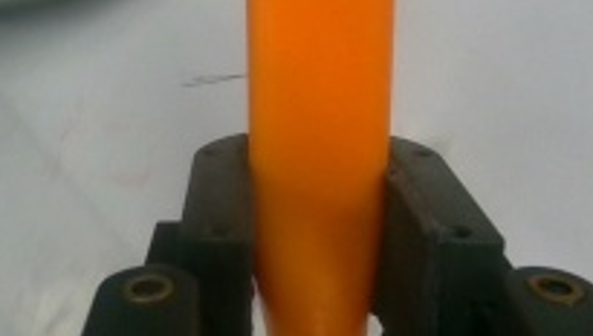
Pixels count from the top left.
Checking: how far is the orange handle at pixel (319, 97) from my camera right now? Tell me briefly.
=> Around 8.9cm.
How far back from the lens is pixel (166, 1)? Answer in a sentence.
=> Pixel (166, 1) sits about 27.9cm away.
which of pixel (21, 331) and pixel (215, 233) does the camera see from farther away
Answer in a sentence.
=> Pixel (21, 331) is more distant.
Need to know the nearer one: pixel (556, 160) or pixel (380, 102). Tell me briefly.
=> Pixel (380, 102), I think.
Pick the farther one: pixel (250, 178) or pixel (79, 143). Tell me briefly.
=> Pixel (79, 143), I'd say.
